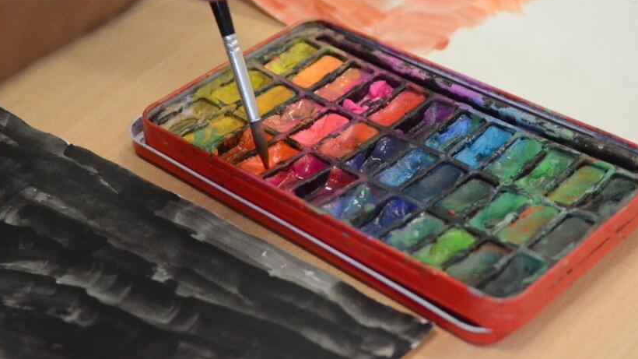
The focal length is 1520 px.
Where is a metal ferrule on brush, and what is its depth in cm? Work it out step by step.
Pixel: (241, 77)
Opposite edges: (228, 34), (256, 121)
Size in the image = √((256 − 228)² + (121 − 34)²) = 91 px
True size ≈ 3.4 cm
Depth = focal length × true size / size in the image = 1520 × 3.4 / 91 = 56.8 cm
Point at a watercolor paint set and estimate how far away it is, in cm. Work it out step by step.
Pixel: (410, 173)
Opposite edges: (152, 105), (633, 229)
Size in the image = √((633 − 152)² + (229 − 105)²) = 497 px
True size ≈ 18.3 cm
Depth = focal length × true size / size in the image = 1520 × 18.3 / 497 = 56.0 cm
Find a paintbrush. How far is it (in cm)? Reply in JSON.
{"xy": [241, 77], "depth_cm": 57.1}
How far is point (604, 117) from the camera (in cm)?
61.2
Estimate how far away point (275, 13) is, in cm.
68.7
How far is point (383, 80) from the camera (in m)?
0.612
